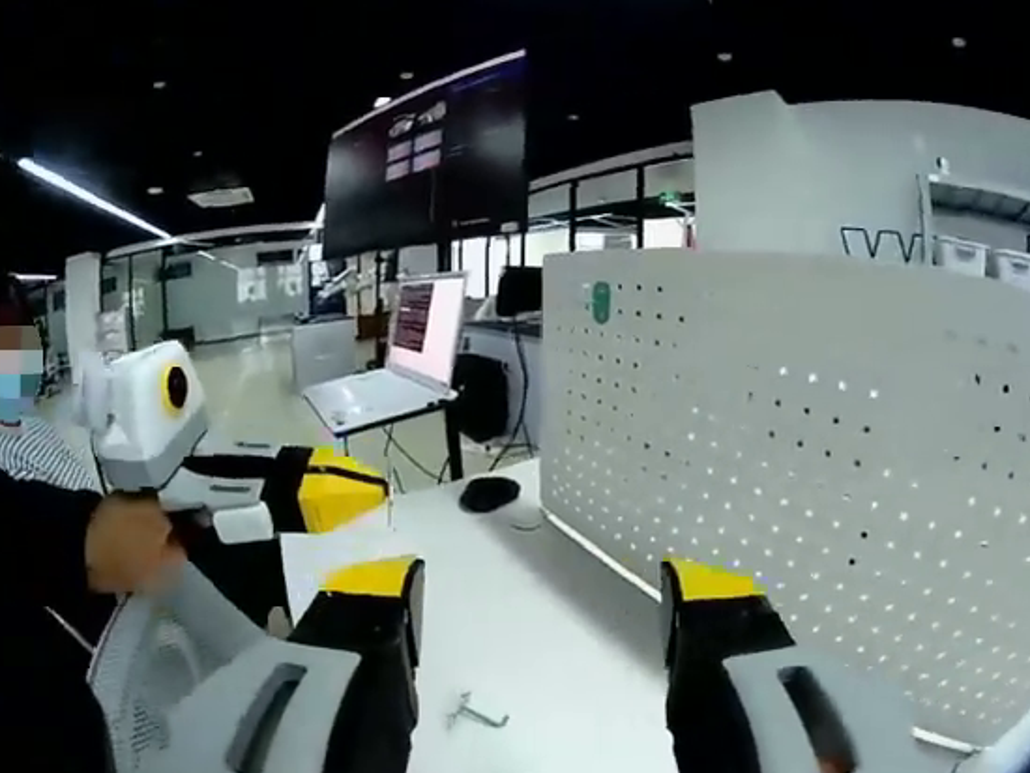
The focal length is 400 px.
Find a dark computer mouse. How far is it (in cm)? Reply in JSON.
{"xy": [485, 493], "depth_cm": 61.1}
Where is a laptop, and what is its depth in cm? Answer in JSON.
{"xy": [411, 384], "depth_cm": 85.7}
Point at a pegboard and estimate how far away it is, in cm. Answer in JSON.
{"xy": [864, 493], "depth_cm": 20.1}
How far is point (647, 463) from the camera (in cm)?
38.7
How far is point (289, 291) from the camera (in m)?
4.680
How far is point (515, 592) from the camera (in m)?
0.408
